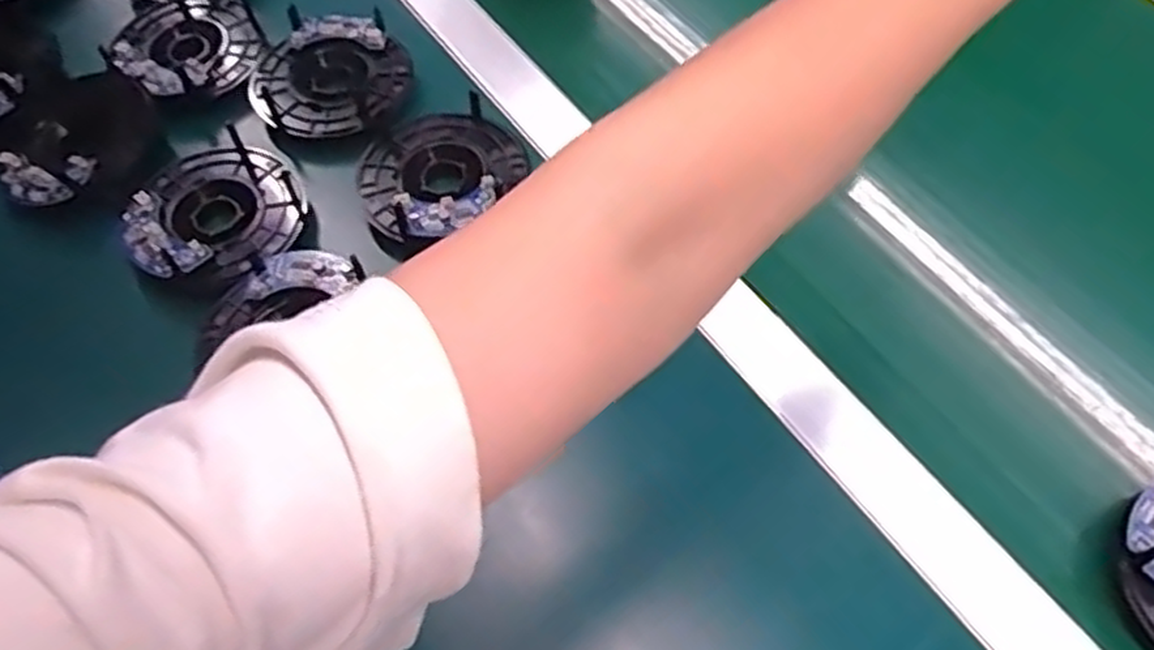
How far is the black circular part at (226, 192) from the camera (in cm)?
49.5
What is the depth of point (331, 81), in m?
0.534
